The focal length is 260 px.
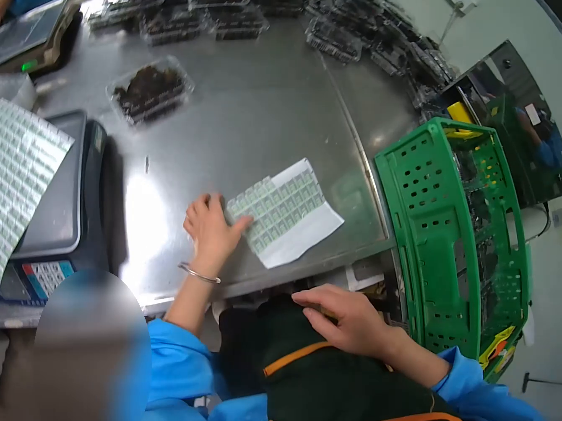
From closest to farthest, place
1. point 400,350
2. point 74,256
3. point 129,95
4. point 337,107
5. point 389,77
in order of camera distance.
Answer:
point 400,350 < point 74,256 < point 129,95 < point 337,107 < point 389,77

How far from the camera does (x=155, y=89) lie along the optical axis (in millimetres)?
443

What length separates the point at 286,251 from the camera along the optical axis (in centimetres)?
49.8

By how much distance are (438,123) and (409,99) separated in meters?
0.432

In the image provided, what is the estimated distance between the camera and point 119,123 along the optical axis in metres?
0.455

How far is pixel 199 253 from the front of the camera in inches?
14.55

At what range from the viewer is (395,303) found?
587mm

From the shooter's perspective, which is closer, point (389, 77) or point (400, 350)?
point (400, 350)

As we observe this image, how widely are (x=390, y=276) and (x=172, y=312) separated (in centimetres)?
51.9

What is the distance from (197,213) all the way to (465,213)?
1.613ft

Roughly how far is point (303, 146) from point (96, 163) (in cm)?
43.5

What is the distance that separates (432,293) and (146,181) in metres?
0.667

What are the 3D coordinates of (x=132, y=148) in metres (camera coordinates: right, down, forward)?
(-0.303, -0.132, 0.455)

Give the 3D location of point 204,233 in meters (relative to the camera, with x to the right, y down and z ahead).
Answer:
(-0.120, 0.036, 0.392)

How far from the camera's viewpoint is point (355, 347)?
0.262 m

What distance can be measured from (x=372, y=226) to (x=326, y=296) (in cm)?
35.9

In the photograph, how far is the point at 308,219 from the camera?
20.90 inches

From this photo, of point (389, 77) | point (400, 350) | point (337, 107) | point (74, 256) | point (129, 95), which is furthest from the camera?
point (389, 77)

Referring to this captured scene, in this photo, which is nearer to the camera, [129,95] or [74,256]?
[74,256]

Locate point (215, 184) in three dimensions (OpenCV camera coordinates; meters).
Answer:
(-0.128, -0.051, 0.492)

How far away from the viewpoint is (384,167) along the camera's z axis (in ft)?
1.911

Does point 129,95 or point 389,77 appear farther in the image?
point 389,77

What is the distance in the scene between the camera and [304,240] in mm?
513
